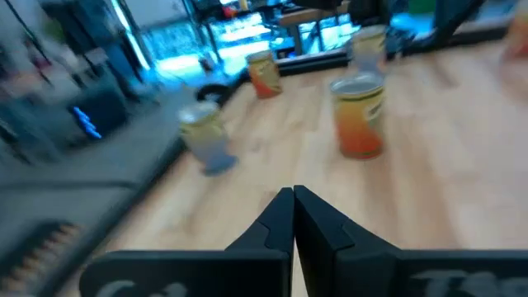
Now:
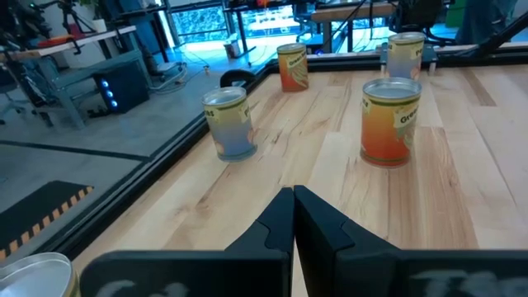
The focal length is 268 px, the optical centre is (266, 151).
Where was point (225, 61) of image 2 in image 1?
[202, 75]
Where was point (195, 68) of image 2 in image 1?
[172, 85]
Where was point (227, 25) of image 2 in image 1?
[198, 39]
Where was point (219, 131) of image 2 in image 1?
[197, 148]
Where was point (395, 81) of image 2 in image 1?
[360, 76]
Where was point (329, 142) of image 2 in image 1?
[307, 143]
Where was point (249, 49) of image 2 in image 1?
[223, 60]
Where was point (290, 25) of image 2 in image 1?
[261, 32]
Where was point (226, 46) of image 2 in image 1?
[200, 60]
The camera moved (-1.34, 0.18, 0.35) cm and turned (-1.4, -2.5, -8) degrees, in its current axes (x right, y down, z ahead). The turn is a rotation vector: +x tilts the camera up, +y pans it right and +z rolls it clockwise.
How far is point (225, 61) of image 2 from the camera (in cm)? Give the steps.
In image 1: (202, 75)
Lens distortion: small
With the camera's turn undone = (202, 75) rotated by (1.4, 2.5, 8) degrees = (225, 61)
Parallax in x = 225 − 225 = 0 px, too small to triangulate
Estimated depth ≈ 429.1 cm
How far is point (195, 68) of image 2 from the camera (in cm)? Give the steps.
In image 1: (172, 85)
Lens distortion: small
With the camera's turn undone = (172, 85) rotated by (1.4, 2.5, 8) degrees = (195, 67)
Parallax in y = 67 − 68 = -1 px, too small to triangulate
Estimated depth ≈ 422.1 cm
